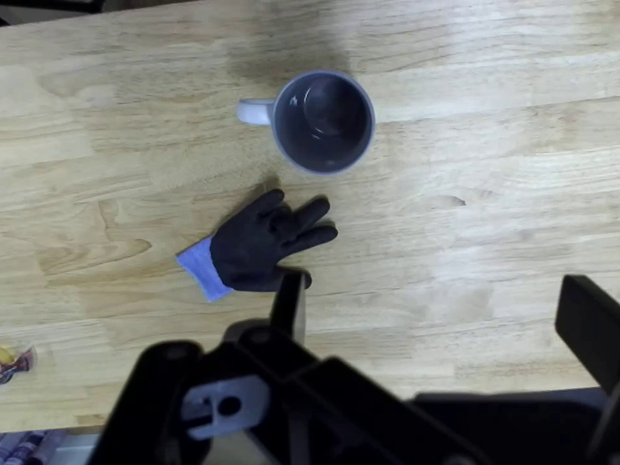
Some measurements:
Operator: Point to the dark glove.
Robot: (x=249, y=254)
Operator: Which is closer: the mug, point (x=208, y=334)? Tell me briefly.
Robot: Closer: the mug
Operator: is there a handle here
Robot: yes
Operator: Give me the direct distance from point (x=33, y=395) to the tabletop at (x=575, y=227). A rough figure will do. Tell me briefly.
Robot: Roughly 74 centimetres.
